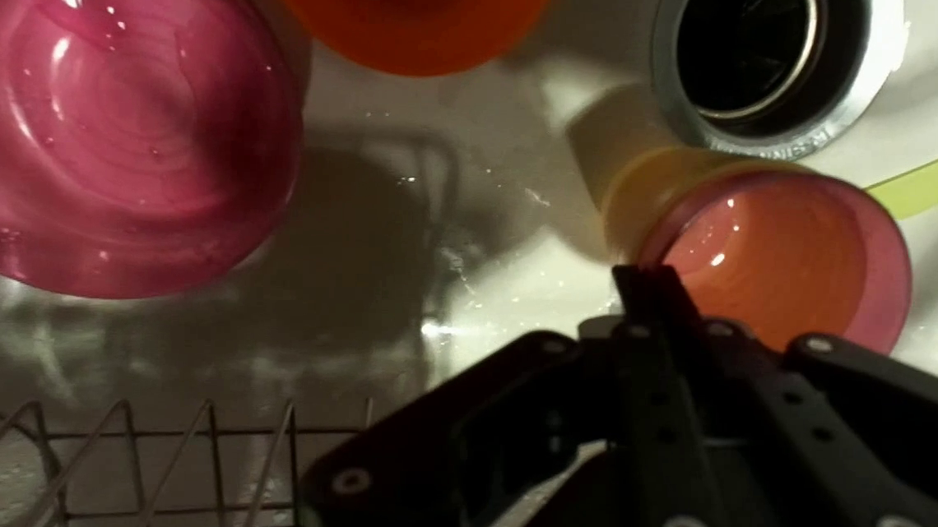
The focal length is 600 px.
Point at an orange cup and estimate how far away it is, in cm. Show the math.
Location: (780, 243)
Endpoints: (578, 161), (908, 310)
Span in the image = √((908 - 578)² + (310 - 161)²) = 362 px
Physical span ≈ 13.7 cm
Distance from the camera = focal length × physical span / span in the image = 600 × 13.7 / 362 = 22.7 cm
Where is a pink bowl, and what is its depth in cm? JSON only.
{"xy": [151, 128], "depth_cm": 22.3}
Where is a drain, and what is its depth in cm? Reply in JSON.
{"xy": [780, 42], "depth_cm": 27.5}
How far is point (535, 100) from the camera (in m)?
0.251
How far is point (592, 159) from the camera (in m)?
0.264
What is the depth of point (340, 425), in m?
0.270
